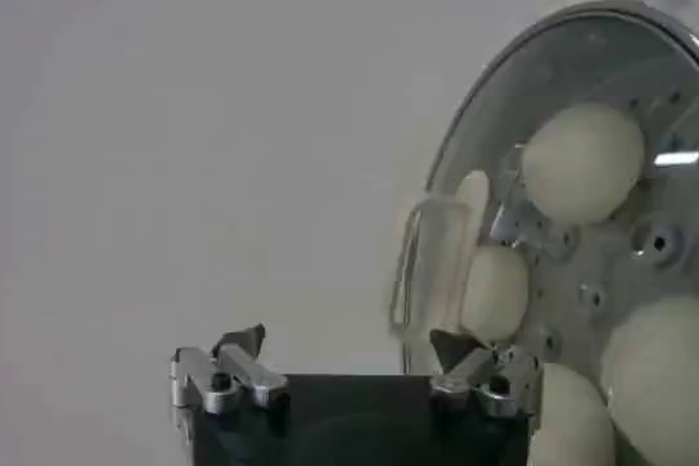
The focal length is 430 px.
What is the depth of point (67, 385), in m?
0.57
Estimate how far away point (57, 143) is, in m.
0.52
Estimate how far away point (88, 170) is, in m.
0.53
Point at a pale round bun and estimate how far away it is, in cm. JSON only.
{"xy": [582, 157], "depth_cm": 28.0}
